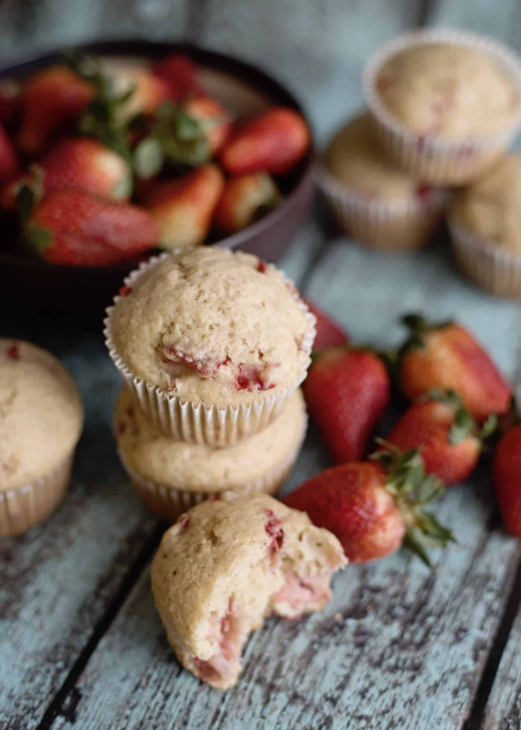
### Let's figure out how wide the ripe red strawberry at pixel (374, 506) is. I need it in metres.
0.035

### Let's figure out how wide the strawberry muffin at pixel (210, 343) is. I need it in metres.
0.065

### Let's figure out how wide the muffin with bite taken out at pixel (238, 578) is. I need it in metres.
0.058

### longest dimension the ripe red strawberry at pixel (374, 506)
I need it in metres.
0.056

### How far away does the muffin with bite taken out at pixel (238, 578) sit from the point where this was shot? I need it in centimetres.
39.3

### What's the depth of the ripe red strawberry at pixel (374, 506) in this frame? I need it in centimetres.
41.5

